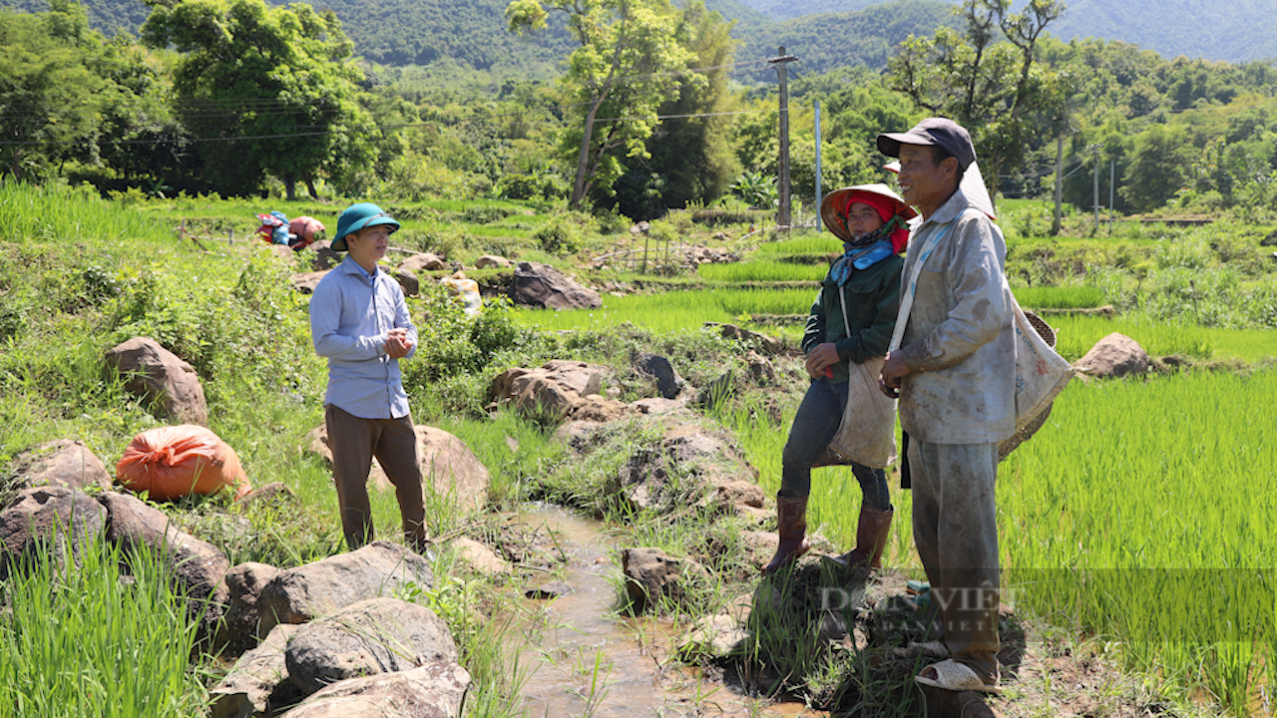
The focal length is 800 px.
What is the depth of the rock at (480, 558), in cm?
428.5
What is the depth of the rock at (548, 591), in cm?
425.8
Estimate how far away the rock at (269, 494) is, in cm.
466.0
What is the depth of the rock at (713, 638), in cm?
340.4
